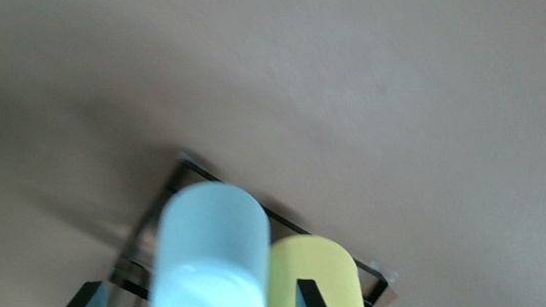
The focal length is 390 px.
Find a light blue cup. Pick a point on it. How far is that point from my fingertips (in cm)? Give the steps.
Where the fingertips would meet: at (201, 293), depth ~ 16.4 cm
Light blue cup: at (208, 269), depth ~ 19.3 cm
Forward = object depth - fingertip depth = 19.3 - 16.4 = 2.9 cm
Right of the fingertips ~ 0.2 cm
Down from the fingertips ~ -0.1 cm
Straight-line distance = sqrt(forward**2 + right**2 + down**2) = sqrt(2.9**2 + 0.2**2 + (-0.1)**2) = 2.9 cm
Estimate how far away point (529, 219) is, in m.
0.37
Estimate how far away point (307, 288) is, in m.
0.14
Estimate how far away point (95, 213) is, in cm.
34.6
